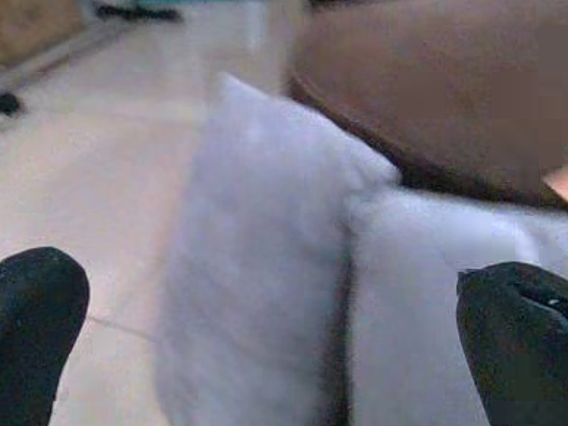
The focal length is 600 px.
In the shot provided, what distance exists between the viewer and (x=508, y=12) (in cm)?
51.8

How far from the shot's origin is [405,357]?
0.388 metres

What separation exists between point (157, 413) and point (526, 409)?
68.2 centimetres

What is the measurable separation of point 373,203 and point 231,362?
19.8 centimetres

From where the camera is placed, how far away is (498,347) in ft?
0.296

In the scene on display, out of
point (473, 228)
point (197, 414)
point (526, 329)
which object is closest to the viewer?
point (526, 329)

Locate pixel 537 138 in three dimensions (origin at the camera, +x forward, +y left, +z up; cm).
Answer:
(40.6, -16.3, 4.7)

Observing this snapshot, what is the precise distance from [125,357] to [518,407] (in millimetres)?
755

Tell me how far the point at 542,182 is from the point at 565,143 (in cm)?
2.8

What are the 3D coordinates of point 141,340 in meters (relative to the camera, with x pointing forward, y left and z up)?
(0.804, 0.196, -0.176)

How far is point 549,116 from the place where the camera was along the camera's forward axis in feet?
1.351

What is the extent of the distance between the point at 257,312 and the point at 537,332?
0.421 metres

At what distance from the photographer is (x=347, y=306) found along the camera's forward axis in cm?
46.3

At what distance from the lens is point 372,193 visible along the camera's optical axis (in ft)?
1.401

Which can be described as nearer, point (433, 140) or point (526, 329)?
point (526, 329)

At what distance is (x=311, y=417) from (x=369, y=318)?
150 mm

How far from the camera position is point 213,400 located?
0.539 metres

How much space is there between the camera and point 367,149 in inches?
17.50

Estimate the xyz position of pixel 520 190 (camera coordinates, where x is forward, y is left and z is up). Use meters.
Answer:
(0.414, -0.156, 0.014)

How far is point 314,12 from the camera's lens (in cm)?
68.8

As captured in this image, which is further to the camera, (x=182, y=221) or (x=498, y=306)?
(x=182, y=221)

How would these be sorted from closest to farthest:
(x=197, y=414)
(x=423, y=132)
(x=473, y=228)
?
(x=473, y=228) → (x=423, y=132) → (x=197, y=414)

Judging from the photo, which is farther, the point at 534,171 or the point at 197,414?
the point at 197,414
